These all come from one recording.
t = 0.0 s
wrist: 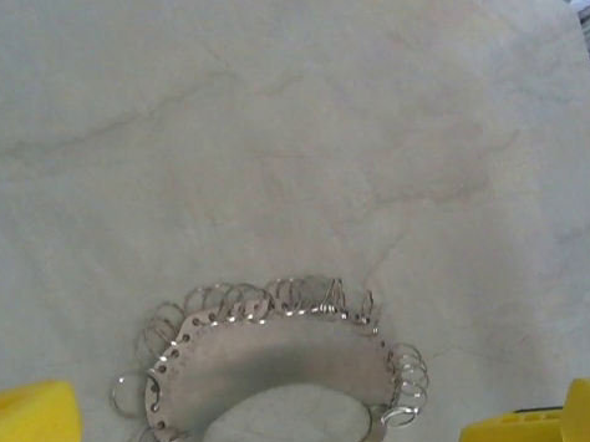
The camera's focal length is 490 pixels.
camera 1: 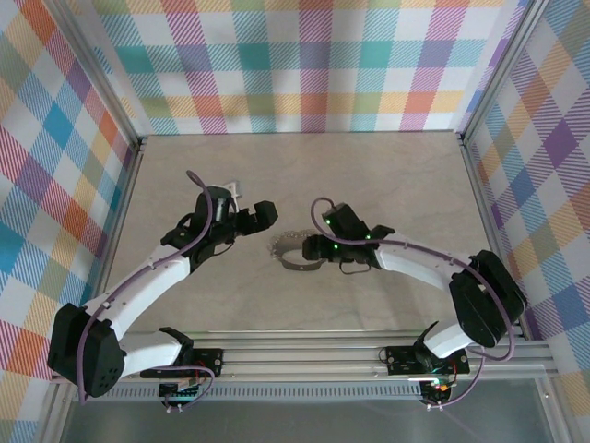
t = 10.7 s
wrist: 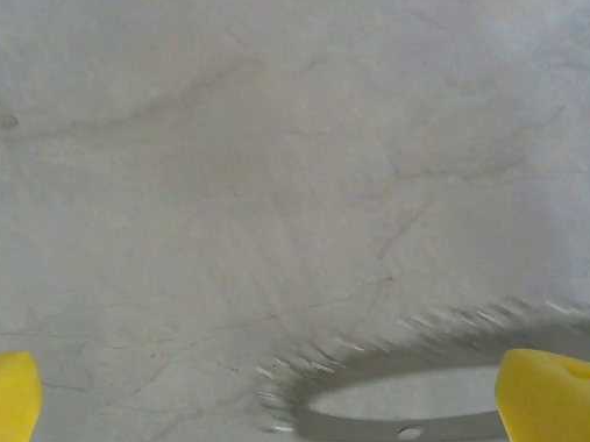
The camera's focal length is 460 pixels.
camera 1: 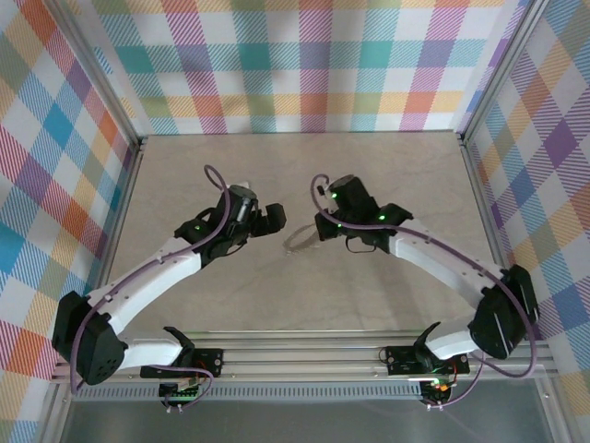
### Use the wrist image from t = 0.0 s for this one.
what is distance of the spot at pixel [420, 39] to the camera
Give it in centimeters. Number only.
45.7

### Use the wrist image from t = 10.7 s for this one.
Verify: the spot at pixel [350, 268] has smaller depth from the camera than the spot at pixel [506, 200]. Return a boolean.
True

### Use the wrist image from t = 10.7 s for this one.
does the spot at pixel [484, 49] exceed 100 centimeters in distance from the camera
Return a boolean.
False

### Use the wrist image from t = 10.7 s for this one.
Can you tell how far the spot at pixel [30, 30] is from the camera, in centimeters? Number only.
26.0

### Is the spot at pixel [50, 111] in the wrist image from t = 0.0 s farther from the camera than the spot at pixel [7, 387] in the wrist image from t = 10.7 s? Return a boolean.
True

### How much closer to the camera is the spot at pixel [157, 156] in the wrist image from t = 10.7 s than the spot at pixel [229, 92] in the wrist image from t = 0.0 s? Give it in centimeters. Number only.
4.2

